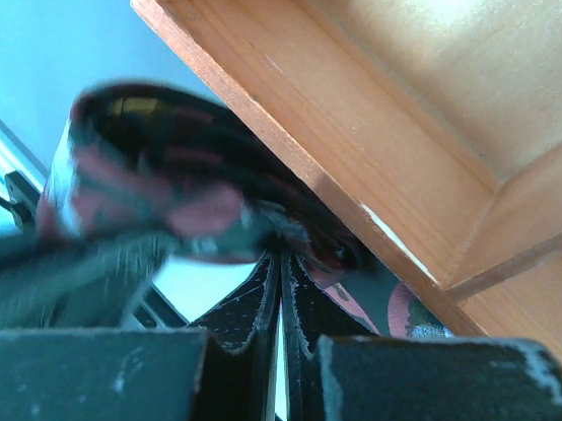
[request] Is the camera more than 0.2 meters away from pixel 195,176? (Y/N)
[reply] N
[request] Quick one: depth of pixel 194,153 (metres)? Leave out the unit.
[reply] 0.129
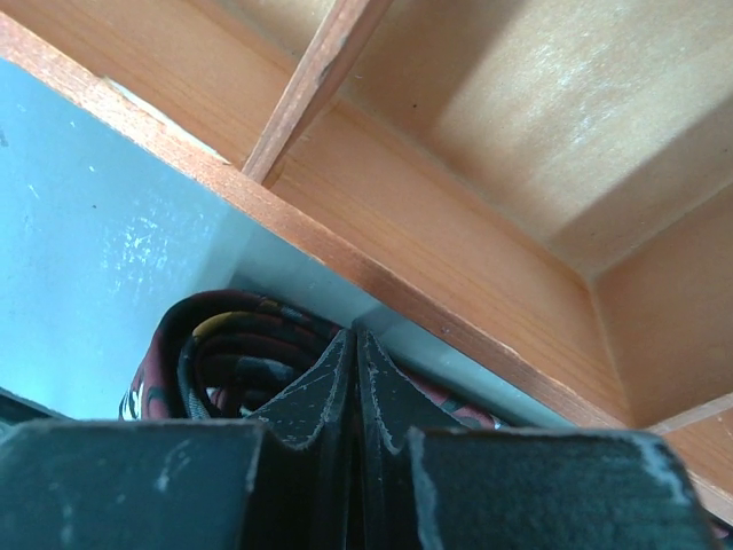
[request] Is the camera more than 0.15 meters away from pixel 364,203? (Y/N)
[reply] N
[request] Quick one: depth of pixel 410,37 (metres)? Leave out the unit.
[reply] 0.090
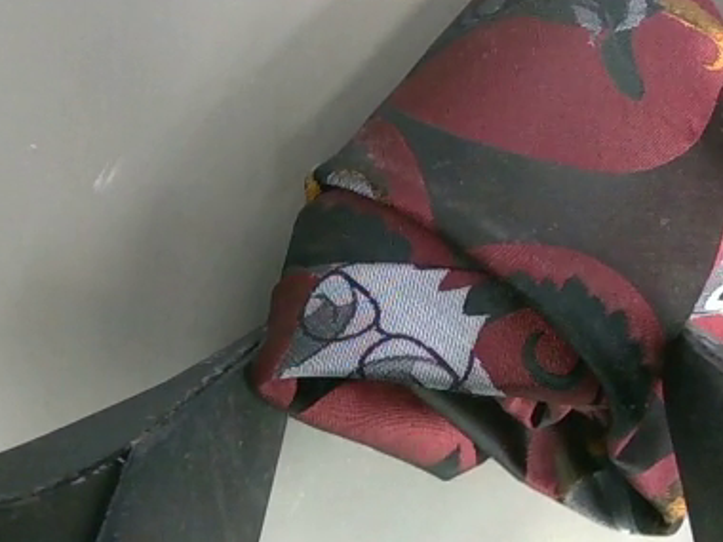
[request] Is the camera more than 0.06 meters away from pixel 366,324? (Y/N)
[reply] Y
[request] Quick one: depth of pixel 117,503 (metres)? Leave out the unit.
[reply] 0.085
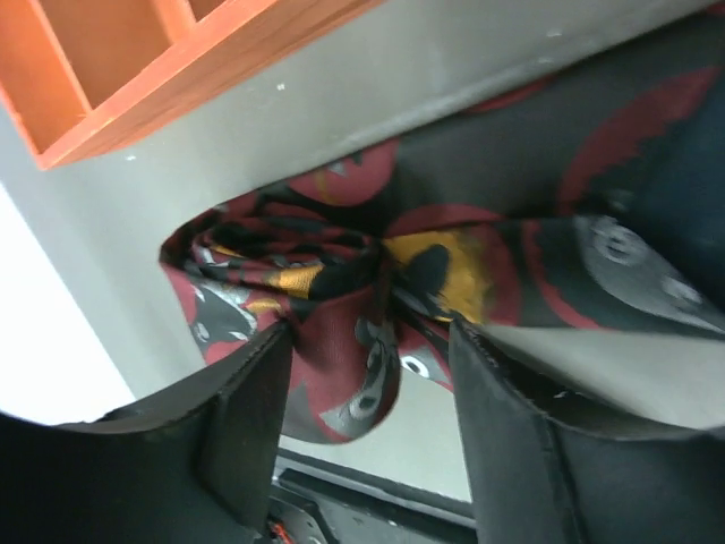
[request] Is the camera more than 0.07 meters away from pixel 365,119? (Y/N)
[reply] Y
[request] Quick one: depth of pixel 170,315 (metres)? Leave out the unit.
[reply] 0.352
